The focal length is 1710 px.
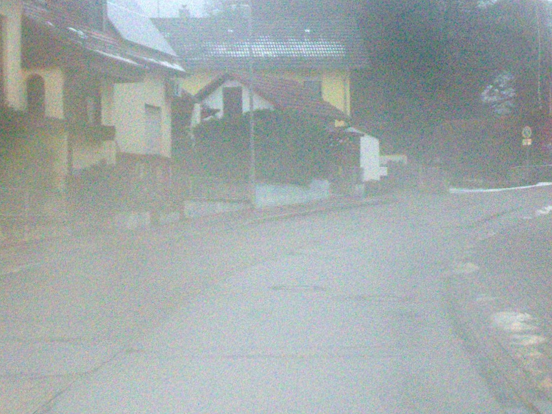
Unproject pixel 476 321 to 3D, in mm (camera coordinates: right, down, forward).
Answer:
(2137, 1211, 18189)

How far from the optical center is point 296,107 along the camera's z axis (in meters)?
66.0

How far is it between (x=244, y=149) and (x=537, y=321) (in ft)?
113

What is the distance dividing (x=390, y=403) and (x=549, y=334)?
3.68 metres

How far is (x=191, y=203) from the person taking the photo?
150 ft

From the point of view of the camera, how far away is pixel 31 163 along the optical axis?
3308 cm

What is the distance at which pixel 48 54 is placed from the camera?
39310 millimetres

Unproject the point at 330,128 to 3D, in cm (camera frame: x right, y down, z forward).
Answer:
(186, -265, 5828)

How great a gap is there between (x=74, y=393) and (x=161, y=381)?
0.94m

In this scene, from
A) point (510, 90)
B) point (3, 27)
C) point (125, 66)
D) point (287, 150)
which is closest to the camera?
point (510, 90)

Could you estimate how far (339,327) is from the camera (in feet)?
57.7

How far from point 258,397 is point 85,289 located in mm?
10218

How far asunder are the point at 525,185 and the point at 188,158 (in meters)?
19.3

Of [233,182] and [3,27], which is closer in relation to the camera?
[3,27]

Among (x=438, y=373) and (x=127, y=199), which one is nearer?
(x=438, y=373)

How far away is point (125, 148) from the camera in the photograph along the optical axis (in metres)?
42.5

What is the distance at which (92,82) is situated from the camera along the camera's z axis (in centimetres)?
4263

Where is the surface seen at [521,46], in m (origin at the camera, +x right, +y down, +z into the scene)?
(4.90, -3.18, 34.08)

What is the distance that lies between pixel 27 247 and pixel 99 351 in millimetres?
16631

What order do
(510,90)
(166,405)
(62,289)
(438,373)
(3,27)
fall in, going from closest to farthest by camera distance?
(166,405)
(438,373)
(62,289)
(510,90)
(3,27)

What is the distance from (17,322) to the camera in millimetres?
17529

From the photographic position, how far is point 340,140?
2382 inches

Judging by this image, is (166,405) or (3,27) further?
(3,27)
